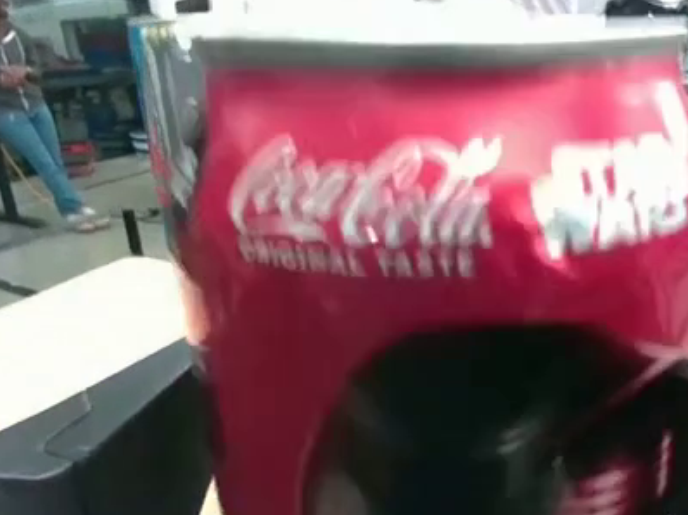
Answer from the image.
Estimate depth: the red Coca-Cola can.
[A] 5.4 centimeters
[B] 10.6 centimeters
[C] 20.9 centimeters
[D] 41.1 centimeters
A
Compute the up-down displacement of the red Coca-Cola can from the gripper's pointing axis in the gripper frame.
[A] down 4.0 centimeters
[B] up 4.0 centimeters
B
